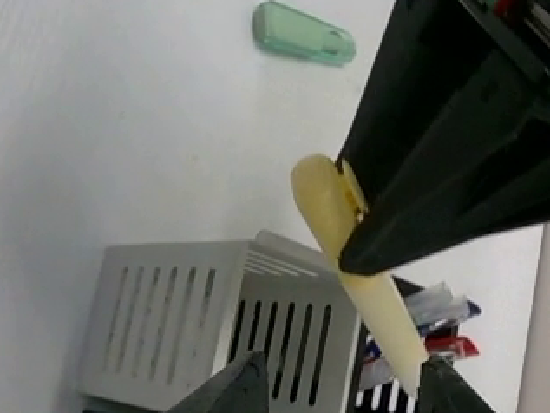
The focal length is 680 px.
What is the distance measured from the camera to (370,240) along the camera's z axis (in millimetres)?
197

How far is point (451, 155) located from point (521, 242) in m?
0.53

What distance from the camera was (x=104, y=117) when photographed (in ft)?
1.18

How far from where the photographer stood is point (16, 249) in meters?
0.32

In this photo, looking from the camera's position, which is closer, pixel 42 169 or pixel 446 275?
pixel 42 169

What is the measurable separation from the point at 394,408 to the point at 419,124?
22.5cm

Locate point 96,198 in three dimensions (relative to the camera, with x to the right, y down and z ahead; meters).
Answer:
(-0.086, -0.003, 0.351)

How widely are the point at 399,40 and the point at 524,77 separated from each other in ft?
0.18

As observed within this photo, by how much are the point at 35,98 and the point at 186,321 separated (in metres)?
0.13

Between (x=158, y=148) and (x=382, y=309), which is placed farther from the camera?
(x=158, y=148)

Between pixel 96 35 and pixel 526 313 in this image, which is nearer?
pixel 96 35

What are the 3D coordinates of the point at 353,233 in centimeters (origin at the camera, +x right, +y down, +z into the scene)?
(2.3, 0.8, 20.2)

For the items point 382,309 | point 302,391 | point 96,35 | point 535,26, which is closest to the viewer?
point 535,26

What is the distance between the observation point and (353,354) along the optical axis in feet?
1.04

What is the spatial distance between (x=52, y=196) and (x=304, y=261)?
12.4cm

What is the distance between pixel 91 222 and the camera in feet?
1.14

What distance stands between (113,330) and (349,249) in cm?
16.4

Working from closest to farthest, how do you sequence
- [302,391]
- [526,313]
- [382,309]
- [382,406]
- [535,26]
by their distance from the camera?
[535,26], [382,309], [302,391], [382,406], [526,313]

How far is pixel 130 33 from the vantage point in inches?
14.63

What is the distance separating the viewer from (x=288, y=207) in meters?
0.44

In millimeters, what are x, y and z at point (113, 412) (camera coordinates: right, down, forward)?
(-76, 98, 329)

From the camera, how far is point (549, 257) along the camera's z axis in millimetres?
686

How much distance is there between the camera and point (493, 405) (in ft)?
2.00
